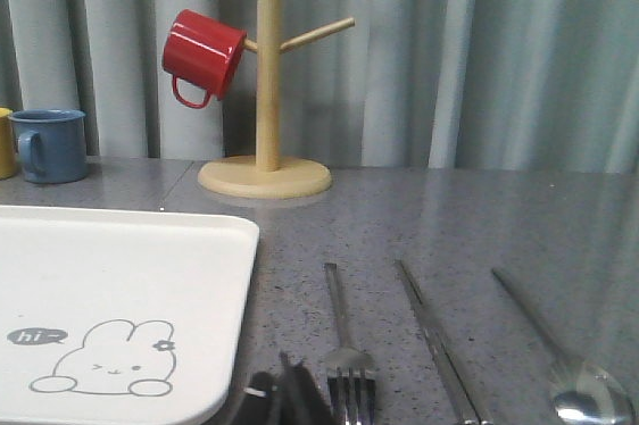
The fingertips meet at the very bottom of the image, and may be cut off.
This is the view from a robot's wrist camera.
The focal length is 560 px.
Along the tool axis, the spoon seen at (571,375) sits beyond the tool tip by 16 centimeters.
Along the tool axis, the straight knife seen at (444,347) sits beyond the tool tip by 18 centimeters.
Along the tool axis, the fork seen at (347,352) sits beyond the tool tip by 16 centimeters.
The left/right gap between the gripper fingers and the fork seen at (347,352) measures 4 centimeters right.
I need to move sideways to line up with the straight knife seen at (444,347), and the move is 9 centimeters right.
The sideways correction needed to align the end effector with the spoon seen at (571,375) is 15 centimeters right.
